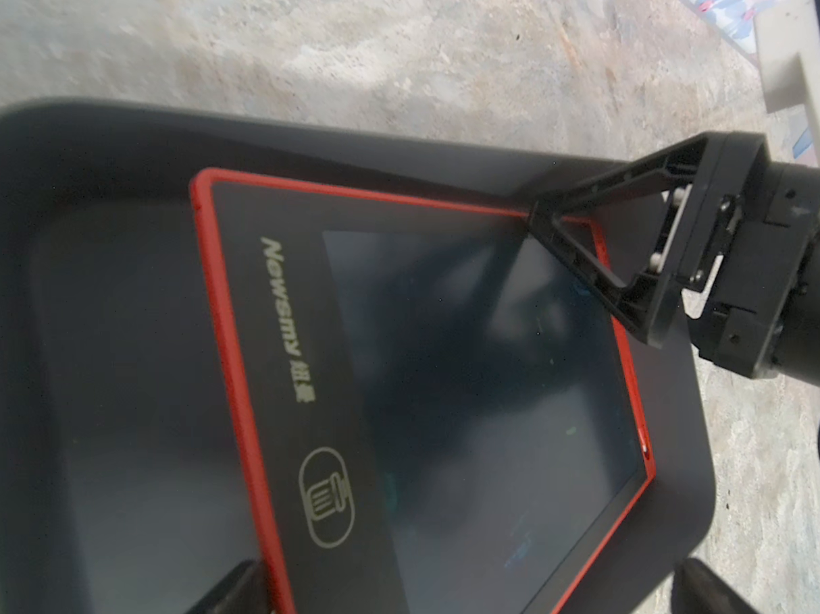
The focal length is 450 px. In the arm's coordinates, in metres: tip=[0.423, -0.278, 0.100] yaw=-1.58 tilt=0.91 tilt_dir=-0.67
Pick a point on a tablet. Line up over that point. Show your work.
Tablet: at (440, 418)
Where the gripper would land: (396, 543)
Error right in the picture: about 0.028 m
Error up in the picture: about 0.031 m
Picture right, in the arm's axes = (cos(yaw), sin(yaw)) = (cos(-1.58), sin(-1.58)) = (-0.009, -1.000)
Picture up, in the arm's axes = (-sin(yaw), cos(yaw)) = (1.000, -0.009)
Move = error right * picture right + error up * picture up = 0.028 * (-0.009, -1.000) + 0.031 * (1.000, -0.009) = (0.031, -0.028) m
Target = tip + move = (0.423, -0.278) + (0.031, -0.028) = (0.454, -0.306) m
Distance to move = sqrt(0.031^2 + (-0.028)^2) = 0.042 m
Lined up to begin with (within 0.02 m)? 0.042 >= 0.02, so no
